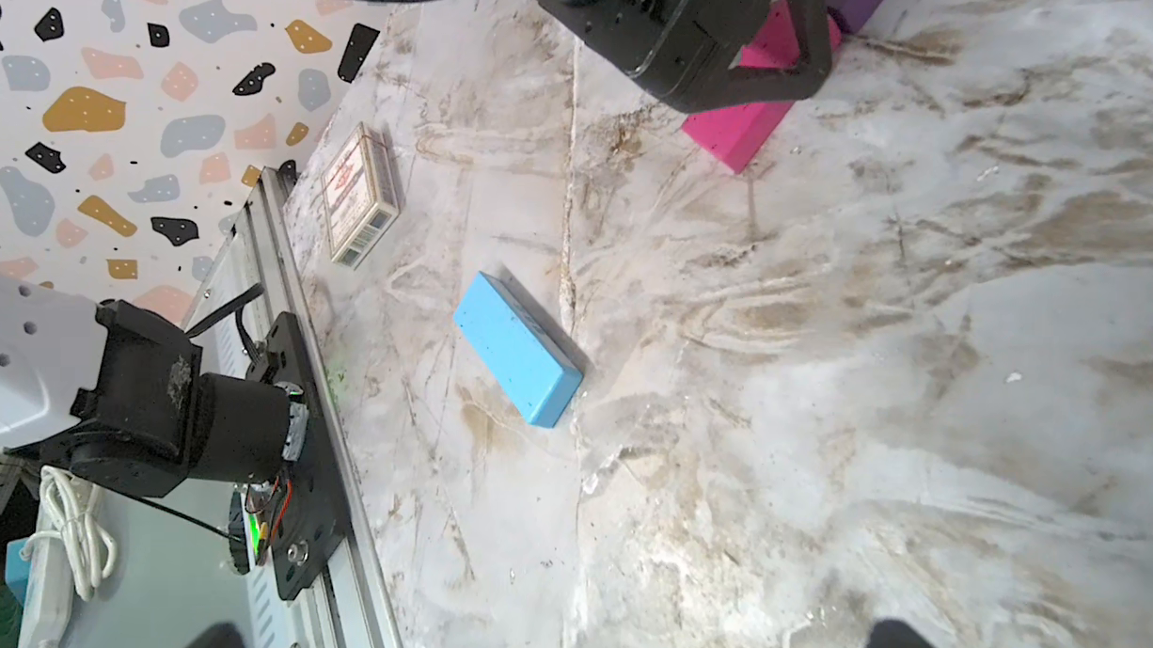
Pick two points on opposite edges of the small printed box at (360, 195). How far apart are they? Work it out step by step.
Actual size ≈ 9.2 cm
Endpoints: (353, 131), (367, 253)
Apparent size = √((367 − 353)² + (253 − 131)²) = 123 px
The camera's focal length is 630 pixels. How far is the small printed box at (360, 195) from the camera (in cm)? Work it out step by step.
Distance = focal length × actual size ÷ apparent size = 630 × 9.2 ÷ 123 = 47.1 cm
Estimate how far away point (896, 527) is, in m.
0.184
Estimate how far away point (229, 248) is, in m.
0.646
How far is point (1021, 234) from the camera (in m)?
0.182
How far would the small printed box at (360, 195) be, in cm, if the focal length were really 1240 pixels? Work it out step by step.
Distance = focal length × actual size ÷ apparent size = 1240 × 9.2 ÷ 123 = 92.7 cm
